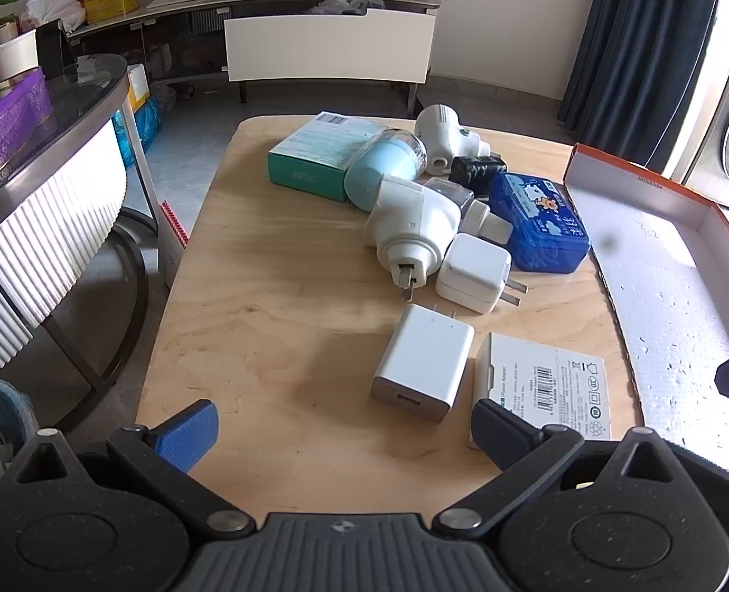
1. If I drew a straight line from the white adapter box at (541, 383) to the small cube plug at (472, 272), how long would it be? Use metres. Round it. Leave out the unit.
0.08
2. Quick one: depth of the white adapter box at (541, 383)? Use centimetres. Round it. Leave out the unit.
18
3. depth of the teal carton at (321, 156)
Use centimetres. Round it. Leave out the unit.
29
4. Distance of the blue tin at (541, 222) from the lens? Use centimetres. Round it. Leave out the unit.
26
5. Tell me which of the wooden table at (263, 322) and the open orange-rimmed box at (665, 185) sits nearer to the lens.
wooden table
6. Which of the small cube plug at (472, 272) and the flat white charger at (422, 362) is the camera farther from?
small cube plug
